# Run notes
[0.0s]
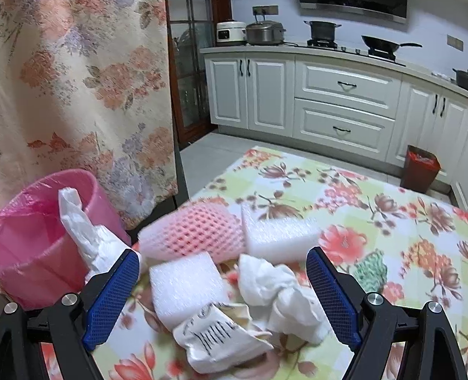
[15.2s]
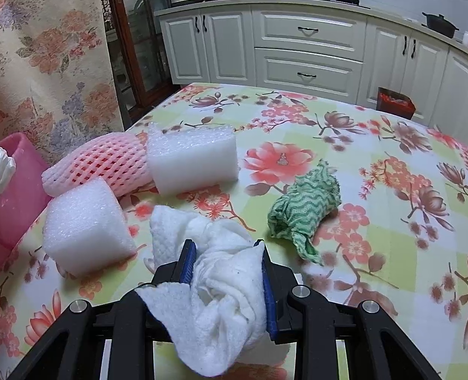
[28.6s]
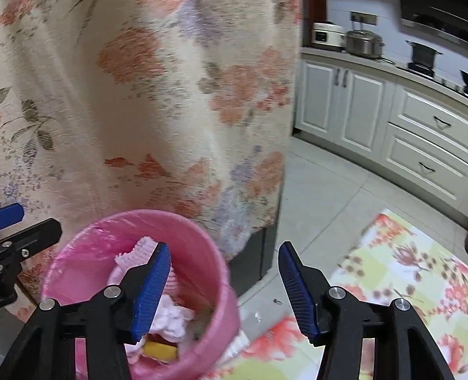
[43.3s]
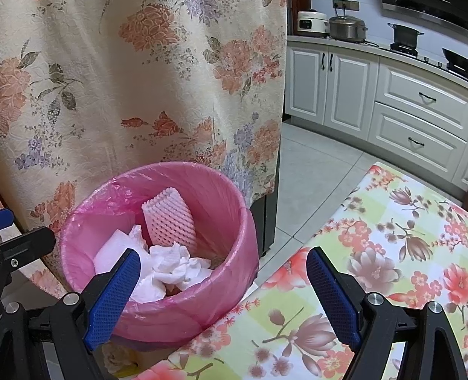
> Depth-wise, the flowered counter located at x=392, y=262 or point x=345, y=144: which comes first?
flowered counter located at x=392, y=262
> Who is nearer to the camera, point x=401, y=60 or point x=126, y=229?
point x=126, y=229
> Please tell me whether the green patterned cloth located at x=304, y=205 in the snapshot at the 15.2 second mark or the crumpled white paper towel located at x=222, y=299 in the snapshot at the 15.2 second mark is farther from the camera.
green patterned cloth
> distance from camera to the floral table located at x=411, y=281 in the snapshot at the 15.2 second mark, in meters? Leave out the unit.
0.14
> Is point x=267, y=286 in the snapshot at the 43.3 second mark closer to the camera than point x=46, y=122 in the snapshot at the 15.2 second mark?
Yes
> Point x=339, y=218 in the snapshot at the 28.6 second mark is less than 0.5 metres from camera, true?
No
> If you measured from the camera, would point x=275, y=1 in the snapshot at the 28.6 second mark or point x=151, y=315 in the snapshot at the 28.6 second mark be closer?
point x=151, y=315 in the snapshot at the 28.6 second mark
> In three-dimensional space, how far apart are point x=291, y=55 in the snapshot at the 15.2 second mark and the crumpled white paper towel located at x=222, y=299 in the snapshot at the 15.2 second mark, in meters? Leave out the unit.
1.60
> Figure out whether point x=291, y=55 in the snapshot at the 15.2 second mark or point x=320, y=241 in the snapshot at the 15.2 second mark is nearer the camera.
point x=320, y=241 in the snapshot at the 15.2 second mark
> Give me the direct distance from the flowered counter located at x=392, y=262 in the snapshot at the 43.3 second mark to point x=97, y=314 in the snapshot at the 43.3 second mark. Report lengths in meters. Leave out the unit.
0.34
